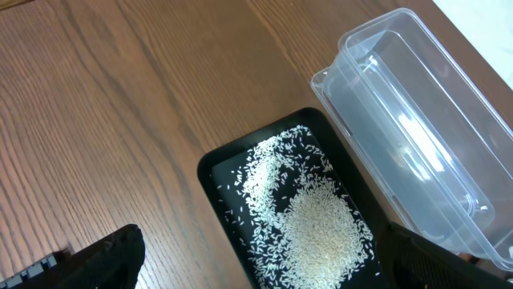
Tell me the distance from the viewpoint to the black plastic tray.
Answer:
Somewhere near 13.9 inches.
